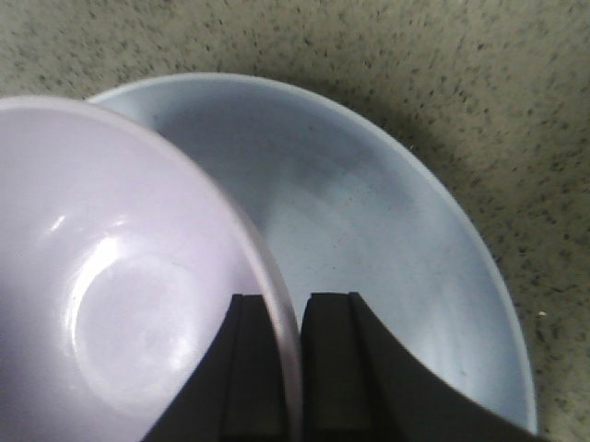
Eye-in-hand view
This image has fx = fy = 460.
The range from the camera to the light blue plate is 17.2 centimetres.
